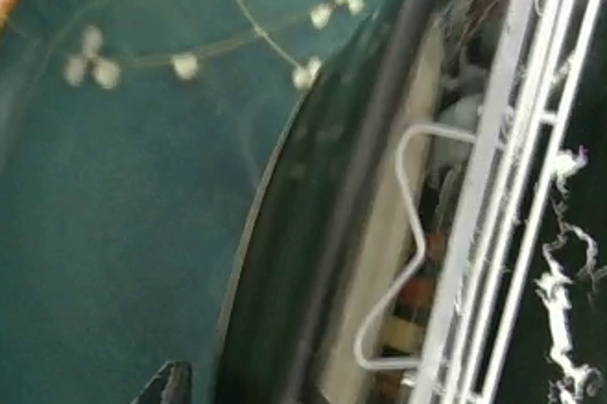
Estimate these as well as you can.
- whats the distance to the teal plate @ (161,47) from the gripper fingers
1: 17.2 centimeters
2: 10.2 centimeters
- 2: 10.2 centimeters
